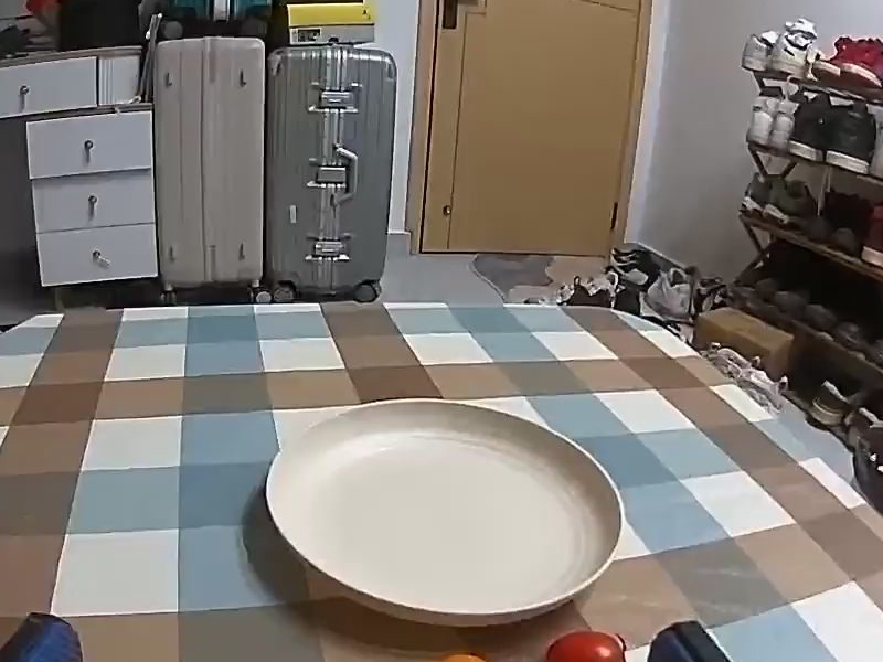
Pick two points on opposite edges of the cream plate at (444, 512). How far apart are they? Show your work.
True size ≈ 19.7 cm
Opposite edges: (266, 484), (617, 540)
Size in the image = √((617 − 266)² + (540 − 484)²) = 355 px
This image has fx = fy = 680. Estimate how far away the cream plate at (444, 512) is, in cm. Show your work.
Depth = focal length × true size / size in the image = 680 × 19.7 / 355 = 37.7 cm
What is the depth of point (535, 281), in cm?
241.1
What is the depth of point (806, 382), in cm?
159.9
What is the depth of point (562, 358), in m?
0.610
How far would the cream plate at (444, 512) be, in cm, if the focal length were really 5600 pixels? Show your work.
Depth = focal length × true size / size in the image = 5600 × 19.7 / 355 = 310.8 cm
